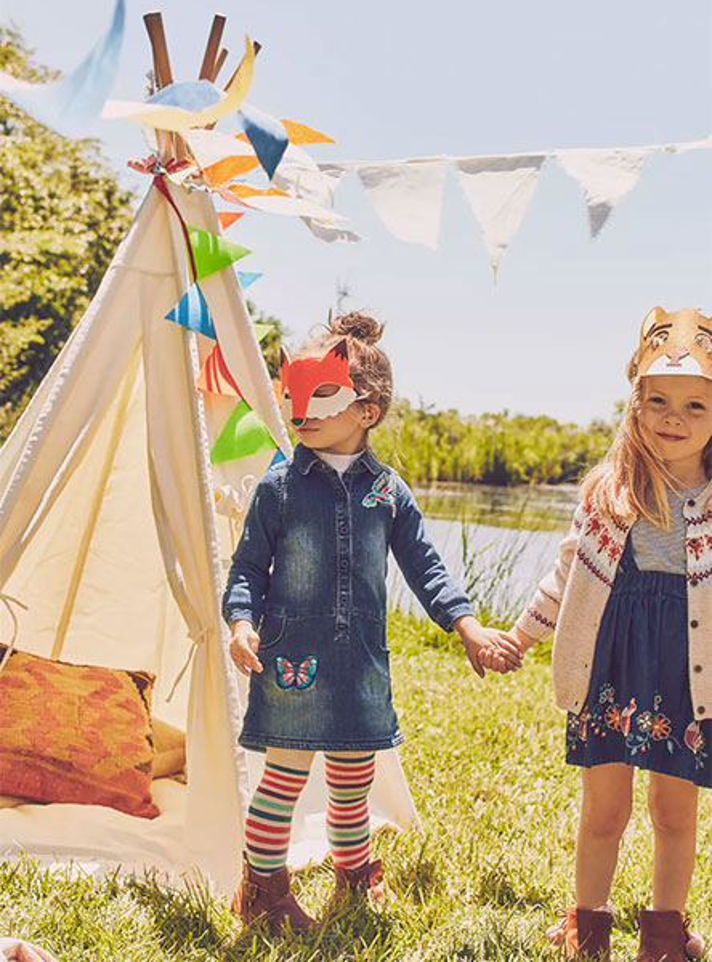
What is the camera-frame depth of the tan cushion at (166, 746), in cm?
350.6
